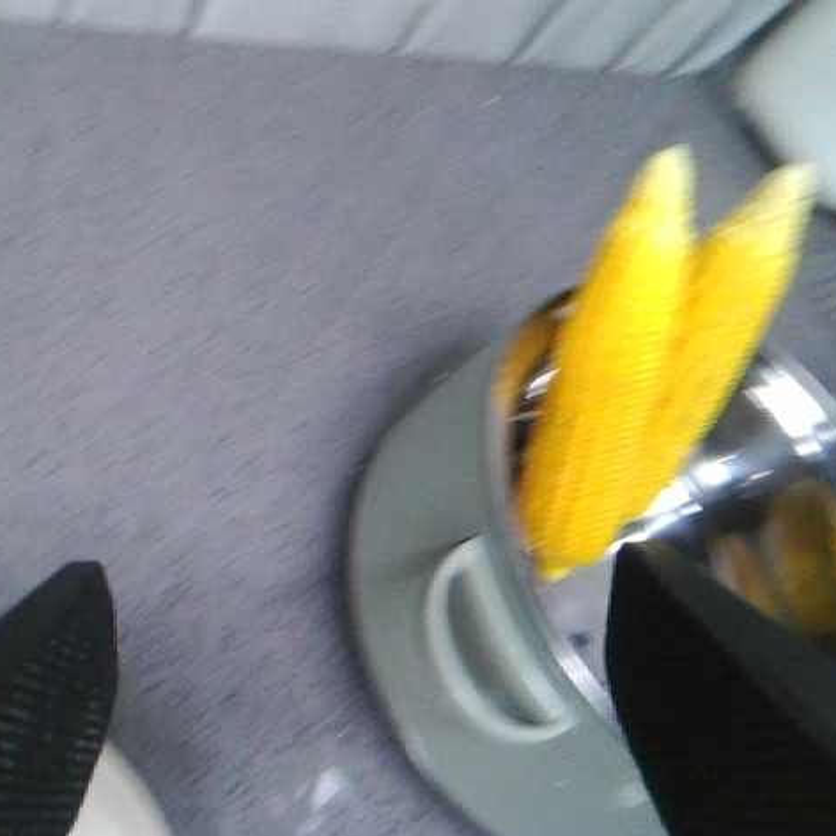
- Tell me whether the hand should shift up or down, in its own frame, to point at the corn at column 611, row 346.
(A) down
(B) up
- (A) down
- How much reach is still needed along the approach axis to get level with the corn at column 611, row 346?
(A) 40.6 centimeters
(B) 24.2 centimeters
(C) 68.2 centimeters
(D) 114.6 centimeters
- (B) 24.2 centimeters
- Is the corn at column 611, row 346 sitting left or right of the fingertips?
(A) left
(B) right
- (B) right
